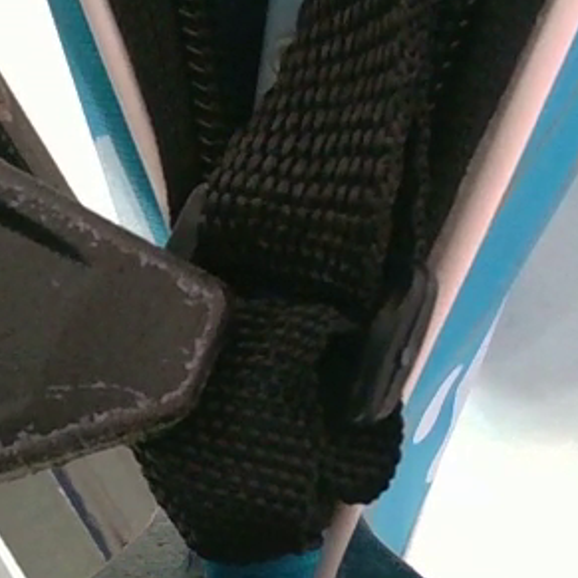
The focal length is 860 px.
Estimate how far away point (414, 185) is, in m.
0.080
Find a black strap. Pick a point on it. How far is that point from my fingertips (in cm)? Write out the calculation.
Where the fingertips would meet: at (264, 479), depth ≈ 14.9 cm
Black strap: at (310, 227), depth ≈ 7.9 cm
Forward = object depth - fingertip depth = 7.9 - 14.9 = -7.0 cm
Right of the fingertips ≈ 0.5 cm
Down from the fingertips ≈ -3.1 cm
Total distance = sqrt(forward^2 + right^2 + down^2) = sqrt((-7.0)^2 + 0.5^2 + (-3.1)^2) = 7.7 cm
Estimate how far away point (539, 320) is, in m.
0.288
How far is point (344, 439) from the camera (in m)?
0.085
